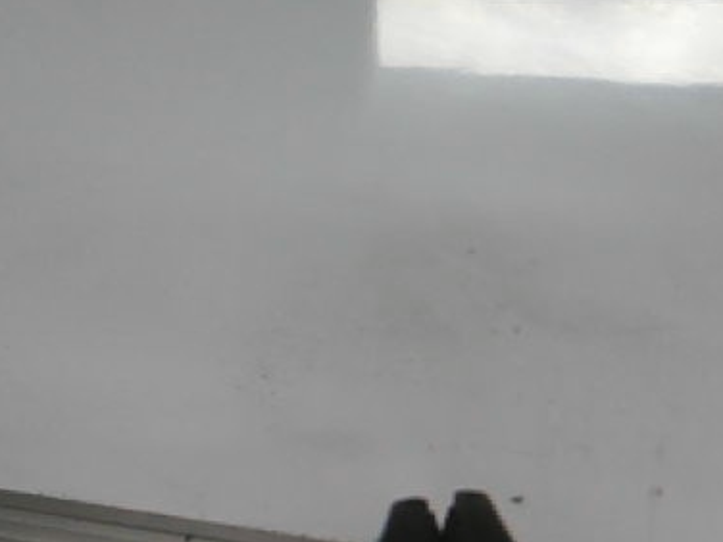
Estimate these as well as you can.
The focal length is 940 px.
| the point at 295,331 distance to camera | 7.2 inches |
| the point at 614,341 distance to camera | 6.9 inches |
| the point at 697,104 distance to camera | 7.3 inches |
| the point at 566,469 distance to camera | 6.7 inches |
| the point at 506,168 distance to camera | 7.4 inches |
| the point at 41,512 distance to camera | 6.9 inches |
